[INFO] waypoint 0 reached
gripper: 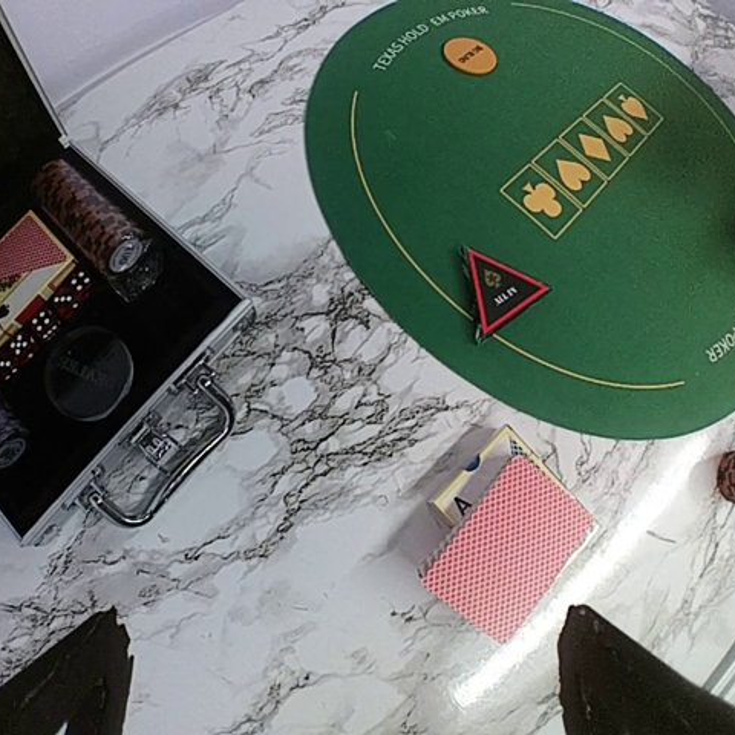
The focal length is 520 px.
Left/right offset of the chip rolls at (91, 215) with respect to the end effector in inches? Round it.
6 inches to the left
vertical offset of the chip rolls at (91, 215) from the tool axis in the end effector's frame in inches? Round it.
2 inches up
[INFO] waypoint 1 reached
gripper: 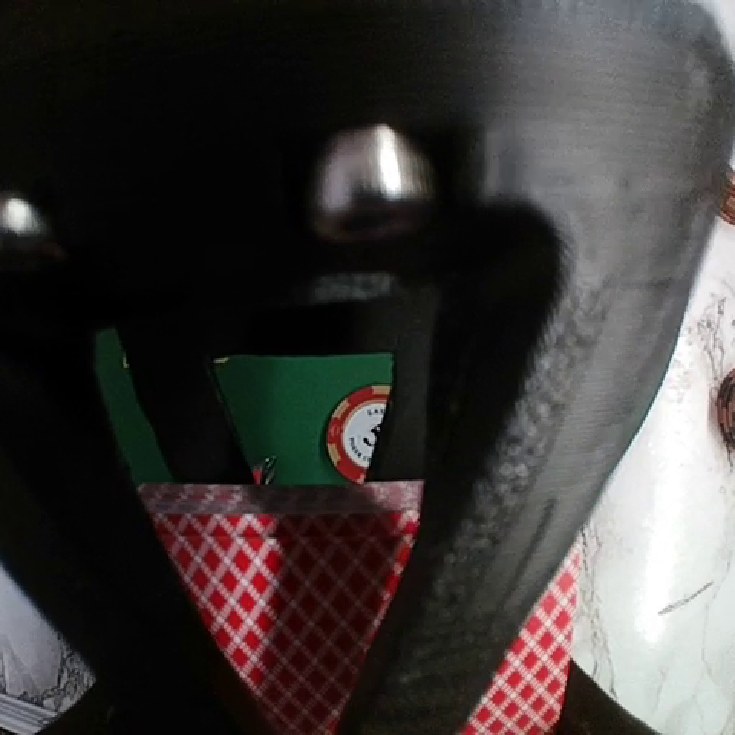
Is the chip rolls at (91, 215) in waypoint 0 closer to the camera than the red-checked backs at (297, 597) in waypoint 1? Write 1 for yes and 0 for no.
0
